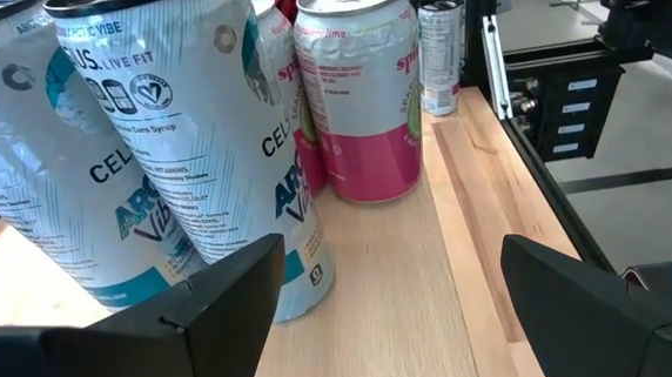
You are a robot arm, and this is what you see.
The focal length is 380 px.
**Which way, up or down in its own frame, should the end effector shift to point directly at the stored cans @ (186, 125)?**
Up.

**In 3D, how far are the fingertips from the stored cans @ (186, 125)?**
0.073 m.

